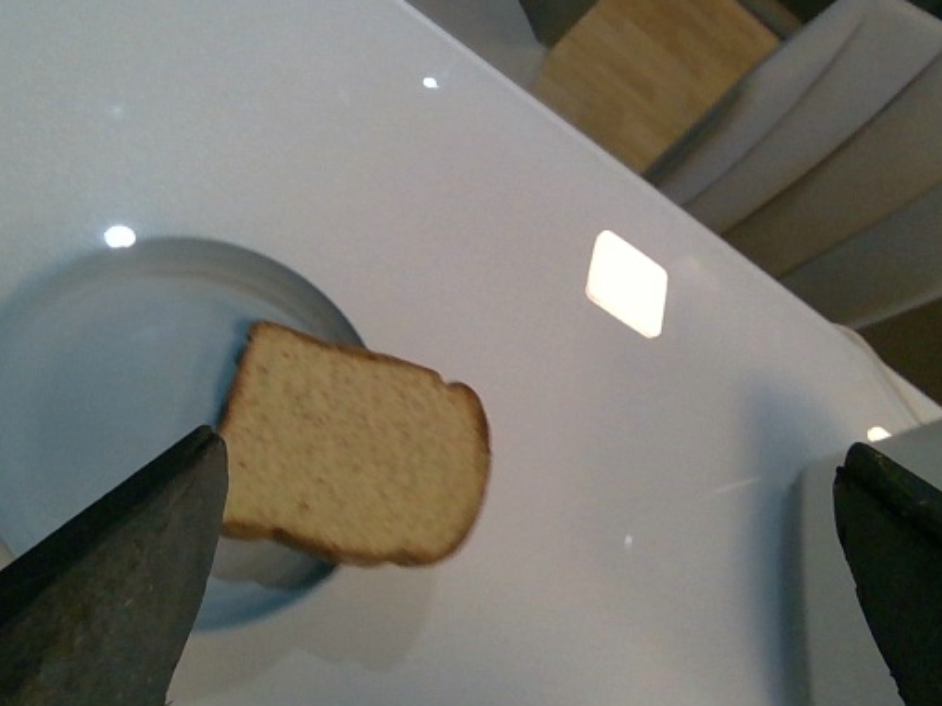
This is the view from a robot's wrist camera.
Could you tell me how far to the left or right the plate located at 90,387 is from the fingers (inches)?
7.3 in to the left

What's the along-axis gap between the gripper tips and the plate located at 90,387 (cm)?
~20.7 cm

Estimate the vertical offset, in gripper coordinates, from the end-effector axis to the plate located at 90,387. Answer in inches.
5.5 in down

